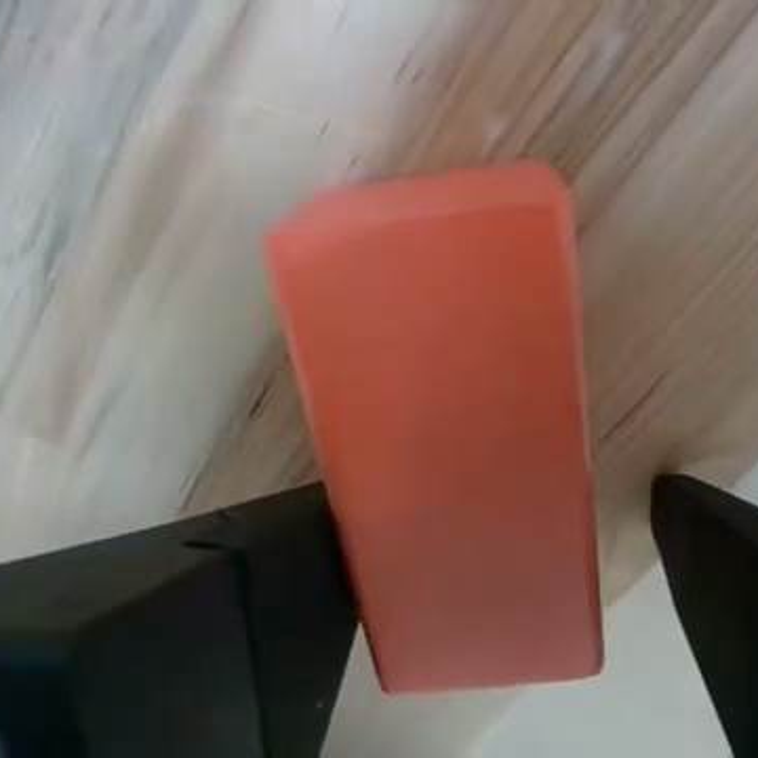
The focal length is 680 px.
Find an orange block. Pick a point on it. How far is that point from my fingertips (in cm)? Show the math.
Where the fingertips would meet: pixel (518, 505), depth ≈ 11.0 cm
Orange block: pixel (422, 264), depth ≈ 7.1 cm
Ahead = object depth - fingertip depth = 7.1 - 11.0 = -3.9 cm
Right of the fingertips ≈ -1.4 cm
Down from the fingertips ≈ -3.2 cm
Straight-line distance = √(ahead² + right² + down²) = √((-3.9)² + (-1.4)² + (-3.2)²) = 5.2 cm
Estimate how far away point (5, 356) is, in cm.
10.6
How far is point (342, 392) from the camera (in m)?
0.076
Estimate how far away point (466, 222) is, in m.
0.070
